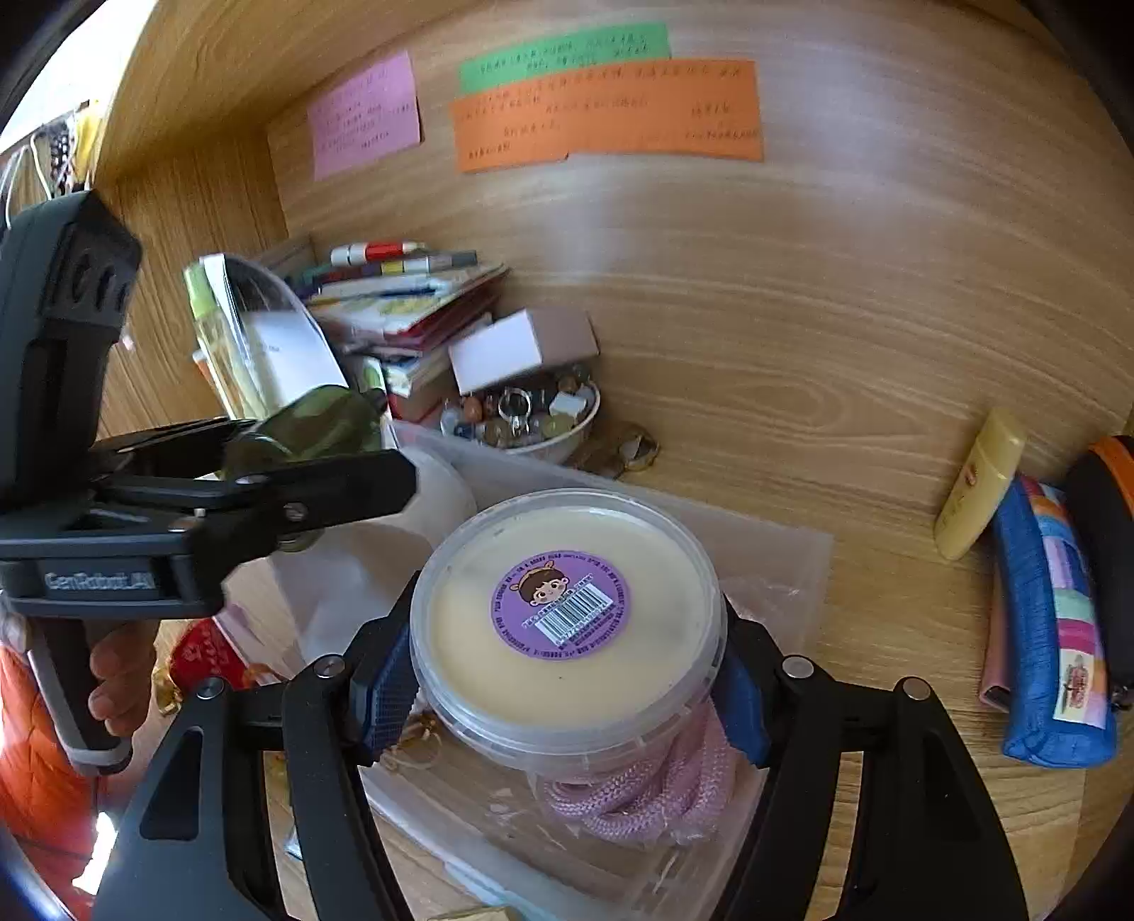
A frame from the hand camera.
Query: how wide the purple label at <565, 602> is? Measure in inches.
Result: 1.1
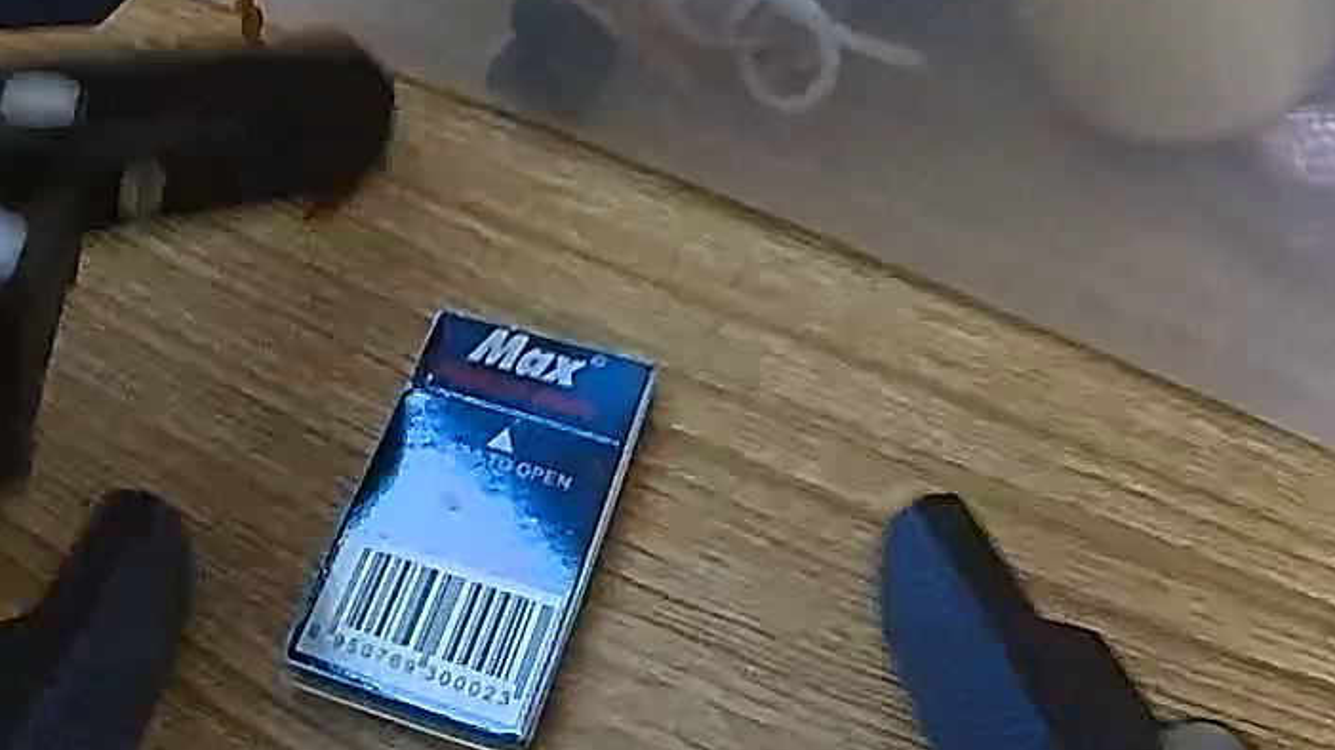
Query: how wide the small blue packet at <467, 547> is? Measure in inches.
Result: 1.1
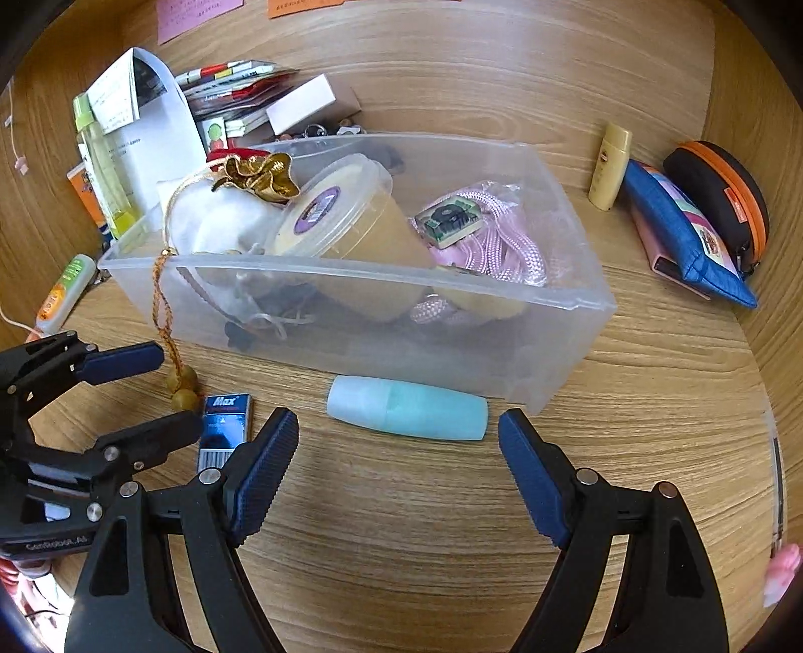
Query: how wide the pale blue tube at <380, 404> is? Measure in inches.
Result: 0.9
